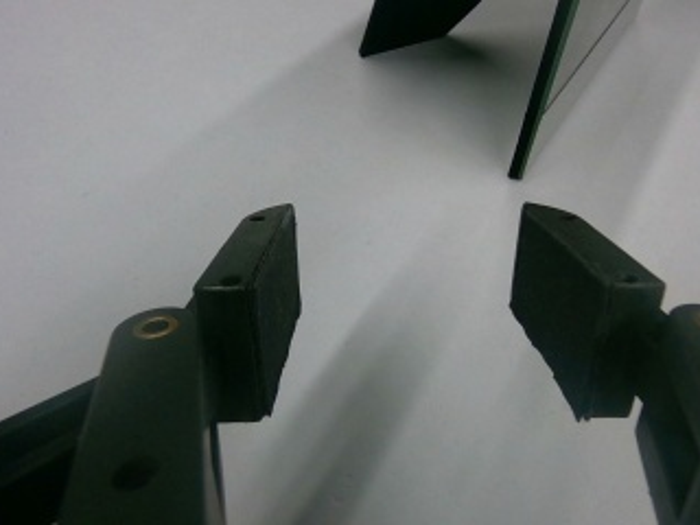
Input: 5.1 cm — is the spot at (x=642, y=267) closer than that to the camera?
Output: No.
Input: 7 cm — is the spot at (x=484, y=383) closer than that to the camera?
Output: No.
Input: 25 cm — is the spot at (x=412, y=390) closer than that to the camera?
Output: Yes.
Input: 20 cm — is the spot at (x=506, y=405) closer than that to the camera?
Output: Yes.
